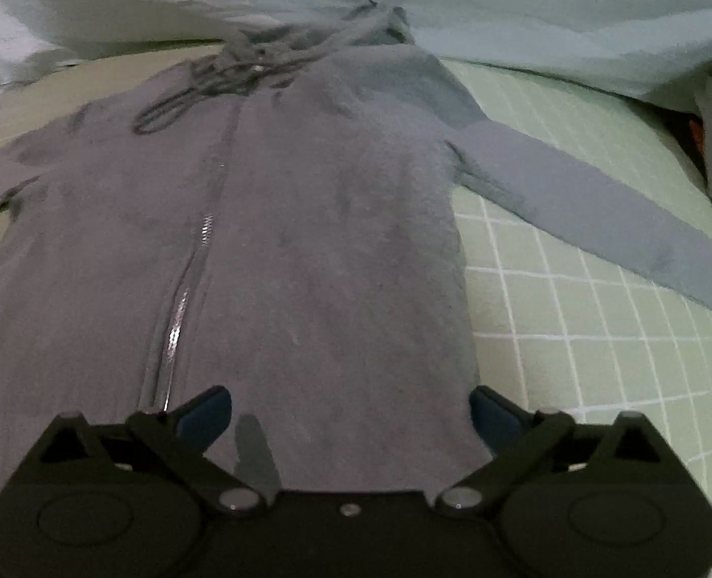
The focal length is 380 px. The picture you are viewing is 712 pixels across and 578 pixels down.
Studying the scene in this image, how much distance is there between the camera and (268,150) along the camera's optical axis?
0.25 meters

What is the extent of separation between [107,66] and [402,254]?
1.747 feet

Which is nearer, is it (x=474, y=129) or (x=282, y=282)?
(x=282, y=282)

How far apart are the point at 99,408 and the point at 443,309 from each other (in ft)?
0.60

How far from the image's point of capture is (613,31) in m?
0.32

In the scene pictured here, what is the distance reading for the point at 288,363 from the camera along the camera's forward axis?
17.2cm

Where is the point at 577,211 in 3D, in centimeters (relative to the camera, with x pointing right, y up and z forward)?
(17.9, 6.3, 26.3)

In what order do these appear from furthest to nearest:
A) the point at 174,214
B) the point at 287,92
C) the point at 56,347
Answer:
the point at 287,92 > the point at 174,214 > the point at 56,347

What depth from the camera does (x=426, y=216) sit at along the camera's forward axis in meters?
0.22

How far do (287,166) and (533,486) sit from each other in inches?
9.32

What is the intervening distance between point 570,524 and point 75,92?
594 millimetres

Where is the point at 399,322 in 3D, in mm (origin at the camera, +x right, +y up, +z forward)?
(21, -16, 185)

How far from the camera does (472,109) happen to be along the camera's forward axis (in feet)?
1.01

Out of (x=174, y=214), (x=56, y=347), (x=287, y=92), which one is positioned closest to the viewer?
(x=56, y=347)

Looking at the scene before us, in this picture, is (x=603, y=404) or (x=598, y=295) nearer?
(x=603, y=404)

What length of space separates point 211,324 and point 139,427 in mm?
110

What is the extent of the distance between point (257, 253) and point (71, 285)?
0.12 m

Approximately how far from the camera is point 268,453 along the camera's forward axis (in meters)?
0.15

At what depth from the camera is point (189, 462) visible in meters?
0.06

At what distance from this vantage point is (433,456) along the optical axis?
0.494ft

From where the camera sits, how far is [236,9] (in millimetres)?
374

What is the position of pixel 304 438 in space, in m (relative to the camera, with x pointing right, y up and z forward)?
(-0.022, -0.064, 0.153)

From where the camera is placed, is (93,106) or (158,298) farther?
(93,106)
